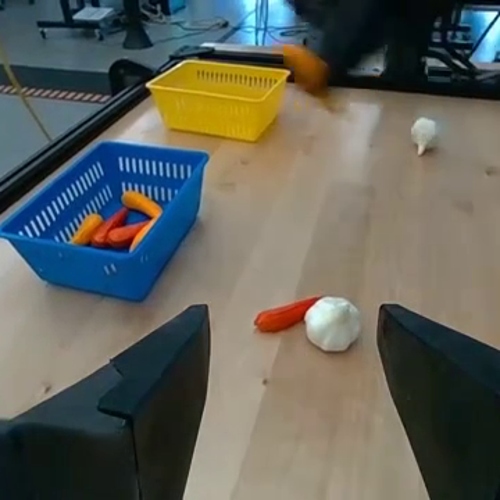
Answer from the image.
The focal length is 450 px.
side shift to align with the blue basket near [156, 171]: Left: 10.2 centimetres.
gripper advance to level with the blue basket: 32.6 centimetres.
